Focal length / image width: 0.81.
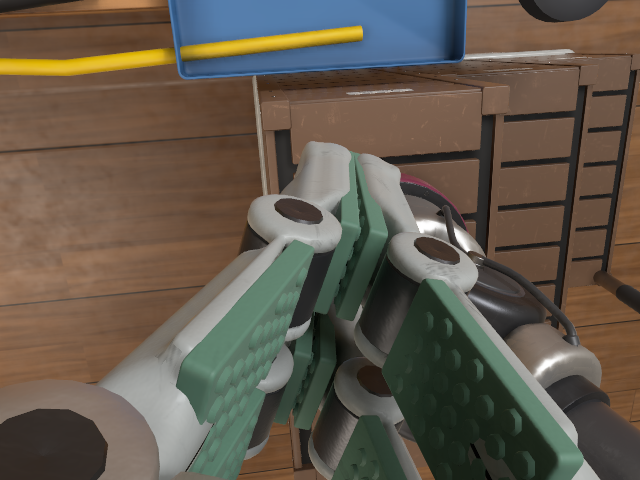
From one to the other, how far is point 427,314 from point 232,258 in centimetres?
143.1

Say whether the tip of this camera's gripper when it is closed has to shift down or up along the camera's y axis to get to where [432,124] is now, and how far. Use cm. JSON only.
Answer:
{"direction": "up", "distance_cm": 12.7}

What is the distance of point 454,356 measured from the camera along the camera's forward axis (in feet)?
0.232

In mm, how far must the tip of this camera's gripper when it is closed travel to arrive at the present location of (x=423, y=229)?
330

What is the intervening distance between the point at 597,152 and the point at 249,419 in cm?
117.2

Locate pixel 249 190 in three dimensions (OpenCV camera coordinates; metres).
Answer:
(-0.192, -0.135, 1.423)

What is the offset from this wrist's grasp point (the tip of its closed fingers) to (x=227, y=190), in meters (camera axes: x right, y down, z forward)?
(-0.251, -0.140, 1.286)

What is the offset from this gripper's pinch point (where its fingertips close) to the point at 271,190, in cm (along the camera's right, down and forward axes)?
(-5.2, -5.9, 42.6)

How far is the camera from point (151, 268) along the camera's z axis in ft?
4.805

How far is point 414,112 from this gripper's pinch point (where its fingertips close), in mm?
447

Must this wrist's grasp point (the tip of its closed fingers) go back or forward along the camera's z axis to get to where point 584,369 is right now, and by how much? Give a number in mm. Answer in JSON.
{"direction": "forward", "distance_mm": 208}

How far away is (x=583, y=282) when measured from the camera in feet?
3.884

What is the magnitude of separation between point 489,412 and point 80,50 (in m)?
1.415

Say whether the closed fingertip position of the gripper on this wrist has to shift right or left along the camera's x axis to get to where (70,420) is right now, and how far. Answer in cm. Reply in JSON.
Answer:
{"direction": "left", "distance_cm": 1.9}

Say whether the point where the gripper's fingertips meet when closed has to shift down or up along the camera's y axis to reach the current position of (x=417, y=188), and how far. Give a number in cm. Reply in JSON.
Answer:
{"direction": "up", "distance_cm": 5.8}

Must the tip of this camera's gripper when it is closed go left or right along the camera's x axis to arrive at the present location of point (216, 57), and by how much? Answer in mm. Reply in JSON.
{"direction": "left", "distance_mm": 124}

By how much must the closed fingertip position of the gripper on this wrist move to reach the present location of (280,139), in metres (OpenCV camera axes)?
(-0.042, -0.111, 0.415)

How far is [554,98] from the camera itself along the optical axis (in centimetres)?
79.2

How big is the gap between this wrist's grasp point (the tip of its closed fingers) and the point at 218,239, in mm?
1361

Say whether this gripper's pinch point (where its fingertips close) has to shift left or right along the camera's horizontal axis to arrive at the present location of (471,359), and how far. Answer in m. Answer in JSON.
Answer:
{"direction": "right", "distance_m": 0.019}
